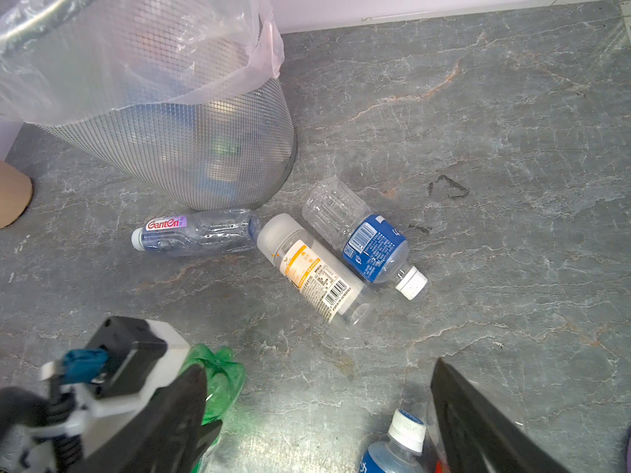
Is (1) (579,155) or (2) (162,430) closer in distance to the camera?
(2) (162,430)

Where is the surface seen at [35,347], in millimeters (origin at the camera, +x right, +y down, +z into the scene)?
(-428, 159, 417)

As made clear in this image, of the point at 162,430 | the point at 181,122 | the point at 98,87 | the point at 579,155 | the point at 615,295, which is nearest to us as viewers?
the point at 162,430

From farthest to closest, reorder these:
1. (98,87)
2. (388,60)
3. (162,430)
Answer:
(388,60) > (98,87) > (162,430)

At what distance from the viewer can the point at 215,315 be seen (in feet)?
1.211

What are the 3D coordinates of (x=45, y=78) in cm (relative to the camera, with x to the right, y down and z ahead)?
(-15.4, -8.4, 15.0)

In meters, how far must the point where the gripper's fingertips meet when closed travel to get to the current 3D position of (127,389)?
0.148

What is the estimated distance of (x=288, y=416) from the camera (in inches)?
12.38

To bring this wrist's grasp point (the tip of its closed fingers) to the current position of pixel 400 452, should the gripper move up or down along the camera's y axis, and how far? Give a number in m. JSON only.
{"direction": "down", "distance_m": 0.138}

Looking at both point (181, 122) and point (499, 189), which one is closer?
point (181, 122)

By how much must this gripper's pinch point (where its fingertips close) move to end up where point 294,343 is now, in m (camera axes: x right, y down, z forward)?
(-0.026, 0.078, 0.239)

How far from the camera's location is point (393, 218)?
35.1cm

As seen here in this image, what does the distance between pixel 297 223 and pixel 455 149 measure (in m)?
0.236

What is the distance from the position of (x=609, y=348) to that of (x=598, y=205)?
147 millimetres

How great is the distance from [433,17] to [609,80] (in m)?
0.259

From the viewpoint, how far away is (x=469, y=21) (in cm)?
41.2

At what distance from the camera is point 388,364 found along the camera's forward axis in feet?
1.006

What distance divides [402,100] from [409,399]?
0.377 meters

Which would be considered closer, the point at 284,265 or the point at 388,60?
the point at 284,265

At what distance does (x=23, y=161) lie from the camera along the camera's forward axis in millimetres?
553

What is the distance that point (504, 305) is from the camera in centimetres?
29.7

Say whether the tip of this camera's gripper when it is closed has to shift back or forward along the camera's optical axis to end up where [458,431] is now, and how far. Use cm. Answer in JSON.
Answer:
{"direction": "back", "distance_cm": 1.7}

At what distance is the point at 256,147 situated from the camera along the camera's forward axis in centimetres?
31.5

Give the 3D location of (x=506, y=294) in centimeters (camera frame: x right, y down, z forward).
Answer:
(21.6, 6.1, 30.0)

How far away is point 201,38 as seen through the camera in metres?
0.181

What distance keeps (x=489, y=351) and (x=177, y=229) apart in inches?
15.71

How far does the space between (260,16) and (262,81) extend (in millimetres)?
51
